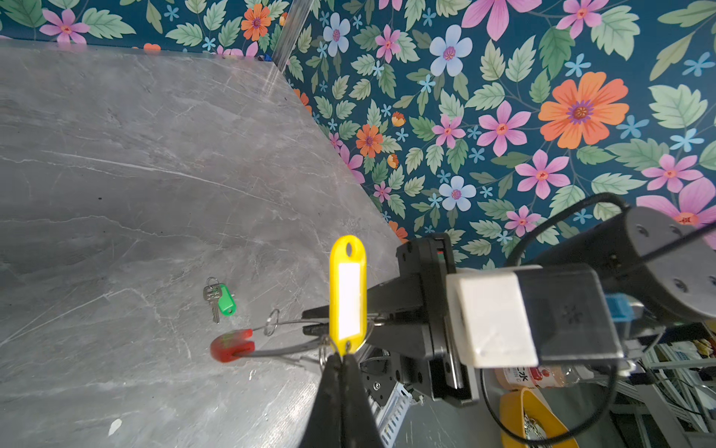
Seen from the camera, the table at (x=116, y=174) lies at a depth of 38.0 centimetres.
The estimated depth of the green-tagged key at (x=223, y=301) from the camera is 38.5 centimetres.
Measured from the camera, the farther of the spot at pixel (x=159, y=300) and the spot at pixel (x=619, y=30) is the spot at pixel (x=619, y=30).
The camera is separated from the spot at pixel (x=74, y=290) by 30.0 centimetres.
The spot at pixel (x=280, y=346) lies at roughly 40.7 centimetres from the camera.
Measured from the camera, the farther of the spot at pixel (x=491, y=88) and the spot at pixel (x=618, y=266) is the spot at pixel (x=491, y=88).
